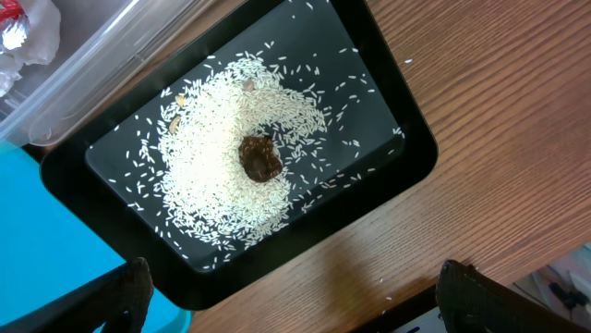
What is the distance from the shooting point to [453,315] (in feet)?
0.281

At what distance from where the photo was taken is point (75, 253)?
11.56 inches

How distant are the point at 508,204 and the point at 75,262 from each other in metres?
0.453

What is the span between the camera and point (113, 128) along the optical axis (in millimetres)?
255

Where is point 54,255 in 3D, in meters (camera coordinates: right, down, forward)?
(-0.235, 0.089, 0.293)

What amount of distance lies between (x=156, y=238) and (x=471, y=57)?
1.105 feet

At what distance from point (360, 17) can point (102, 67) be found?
0.203 meters

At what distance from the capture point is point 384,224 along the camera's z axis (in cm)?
31.4

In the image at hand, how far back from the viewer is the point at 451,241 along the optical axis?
33.0 cm

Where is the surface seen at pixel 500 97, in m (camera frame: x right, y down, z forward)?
(0.194, -0.063, 0.277)

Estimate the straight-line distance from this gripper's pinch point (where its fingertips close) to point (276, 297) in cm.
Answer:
26.8

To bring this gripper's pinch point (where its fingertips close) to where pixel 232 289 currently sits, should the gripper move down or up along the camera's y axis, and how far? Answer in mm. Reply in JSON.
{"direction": "down", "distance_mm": 84}

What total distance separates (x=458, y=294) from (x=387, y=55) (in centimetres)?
17.9

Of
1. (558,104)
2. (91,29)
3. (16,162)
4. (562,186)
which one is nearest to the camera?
(91,29)

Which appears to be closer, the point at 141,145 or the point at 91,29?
the point at 91,29

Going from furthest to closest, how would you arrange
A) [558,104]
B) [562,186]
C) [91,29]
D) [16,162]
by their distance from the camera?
[562,186] → [558,104] → [16,162] → [91,29]

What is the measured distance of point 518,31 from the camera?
0.257m

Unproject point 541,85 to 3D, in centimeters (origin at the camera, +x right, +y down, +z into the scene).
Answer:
(23.1, -7.4, 27.6)

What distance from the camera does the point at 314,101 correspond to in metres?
0.261

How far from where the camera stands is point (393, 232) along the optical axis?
31.9 centimetres

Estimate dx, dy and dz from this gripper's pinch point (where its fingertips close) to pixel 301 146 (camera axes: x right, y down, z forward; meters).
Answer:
(0.008, -0.052, 0.179)

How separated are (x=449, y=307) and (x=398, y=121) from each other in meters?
0.209

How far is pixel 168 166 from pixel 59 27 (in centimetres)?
12.7

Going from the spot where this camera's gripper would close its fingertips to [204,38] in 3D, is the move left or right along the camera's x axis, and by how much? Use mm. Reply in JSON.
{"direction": "left", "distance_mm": 64}

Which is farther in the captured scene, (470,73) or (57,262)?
(57,262)

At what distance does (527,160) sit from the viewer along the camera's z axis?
0.302m

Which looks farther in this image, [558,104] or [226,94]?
[558,104]
